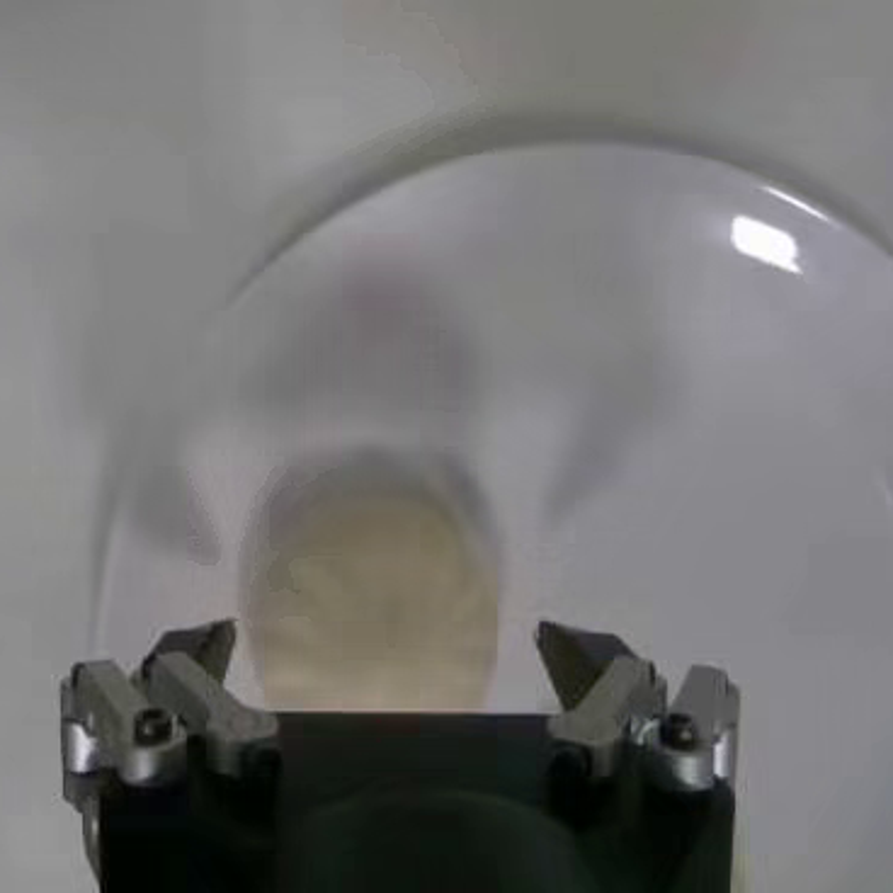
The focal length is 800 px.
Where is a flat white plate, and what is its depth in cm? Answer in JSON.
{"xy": [831, 435], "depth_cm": 27.9}
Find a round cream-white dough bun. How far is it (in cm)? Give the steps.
Location: (372, 583)
Edges: (246, 599), (496, 599)
Size in the image = 496 - 246 = 250 px
True size ≈ 8.4 cm
Distance from the camera = focal length × true size / size in the image = 800 × 8.4 / 250 = 26.9 cm
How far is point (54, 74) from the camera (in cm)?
26.7
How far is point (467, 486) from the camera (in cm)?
26.8
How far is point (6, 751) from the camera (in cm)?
26.1
